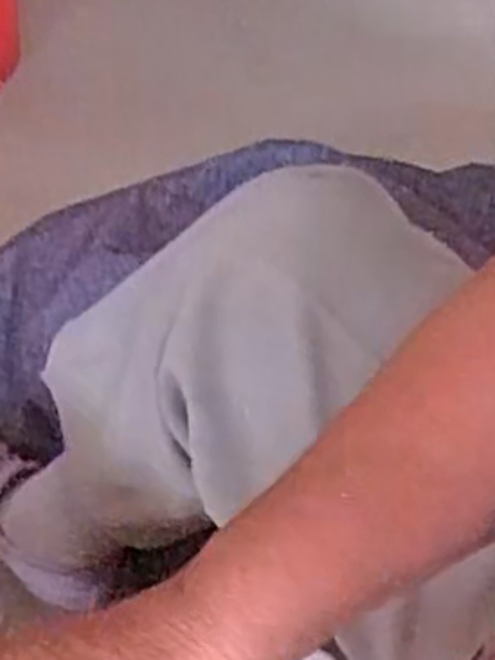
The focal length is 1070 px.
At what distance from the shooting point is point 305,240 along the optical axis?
0.474m

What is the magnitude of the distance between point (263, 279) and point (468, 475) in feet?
0.551

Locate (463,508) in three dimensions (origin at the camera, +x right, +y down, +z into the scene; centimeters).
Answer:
(6.6, 5.5, 32.8)

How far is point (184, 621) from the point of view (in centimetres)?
29.1

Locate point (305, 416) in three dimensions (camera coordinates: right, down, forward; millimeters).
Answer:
(25, 39, 479)

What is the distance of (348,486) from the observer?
31.1 centimetres

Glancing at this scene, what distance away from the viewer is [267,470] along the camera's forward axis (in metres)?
0.500

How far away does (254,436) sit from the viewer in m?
0.491

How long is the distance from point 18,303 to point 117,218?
0.100 metres

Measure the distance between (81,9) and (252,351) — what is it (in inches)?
29.70

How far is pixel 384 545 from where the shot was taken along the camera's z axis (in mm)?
315

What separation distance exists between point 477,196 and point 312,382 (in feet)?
1.131

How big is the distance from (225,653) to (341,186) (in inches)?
10.28

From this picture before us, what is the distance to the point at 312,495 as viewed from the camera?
315 mm

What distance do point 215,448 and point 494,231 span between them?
0.293 metres

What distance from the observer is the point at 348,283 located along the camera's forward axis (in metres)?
0.474

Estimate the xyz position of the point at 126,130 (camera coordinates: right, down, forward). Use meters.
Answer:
(-0.134, -0.217, 1.213)

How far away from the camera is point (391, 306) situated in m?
0.475
